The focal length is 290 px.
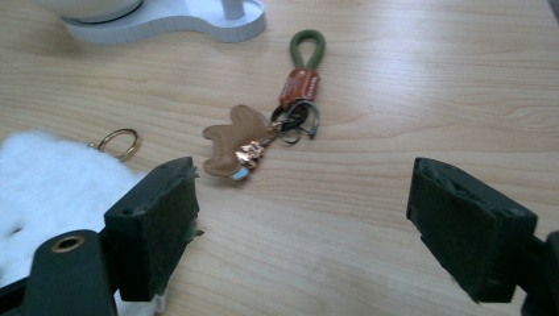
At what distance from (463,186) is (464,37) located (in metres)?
0.240

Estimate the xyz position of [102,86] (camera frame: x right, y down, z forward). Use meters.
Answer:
(-0.155, -0.063, 0.250)

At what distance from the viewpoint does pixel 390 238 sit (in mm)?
150

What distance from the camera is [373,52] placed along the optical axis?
0.809 feet

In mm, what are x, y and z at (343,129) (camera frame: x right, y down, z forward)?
(44, -19, 197)

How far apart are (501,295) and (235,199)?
132mm

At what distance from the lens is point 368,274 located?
0.460ft

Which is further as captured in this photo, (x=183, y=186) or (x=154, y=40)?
(x=154, y=40)

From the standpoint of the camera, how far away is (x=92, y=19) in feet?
0.929

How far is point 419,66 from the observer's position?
23.1 cm

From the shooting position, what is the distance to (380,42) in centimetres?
25.4

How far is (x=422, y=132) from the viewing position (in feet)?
0.625

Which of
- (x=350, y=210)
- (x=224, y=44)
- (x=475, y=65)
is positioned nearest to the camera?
(x=350, y=210)

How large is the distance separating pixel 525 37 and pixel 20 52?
484 mm

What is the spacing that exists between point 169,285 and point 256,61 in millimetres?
188

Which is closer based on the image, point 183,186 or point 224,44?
point 183,186

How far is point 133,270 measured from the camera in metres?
0.066

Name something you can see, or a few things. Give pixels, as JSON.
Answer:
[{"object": "gold ring", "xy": [119, 141]}]
